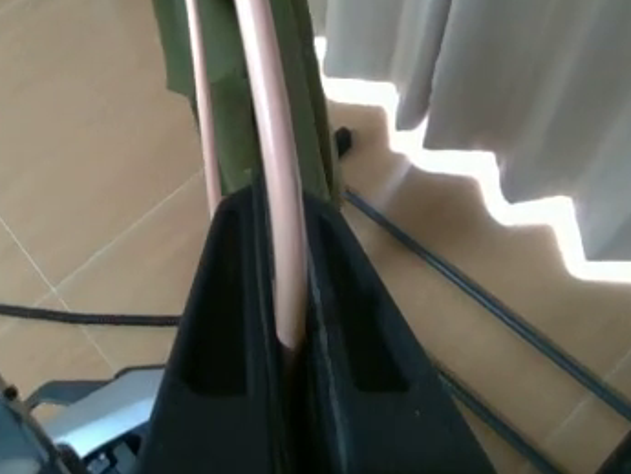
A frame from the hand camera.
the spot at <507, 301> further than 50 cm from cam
yes
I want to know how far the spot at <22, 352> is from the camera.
111.0 cm
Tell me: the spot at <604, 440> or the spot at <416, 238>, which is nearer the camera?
the spot at <604, 440>
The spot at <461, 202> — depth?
117.7 cm
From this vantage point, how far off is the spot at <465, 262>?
113.1 cm
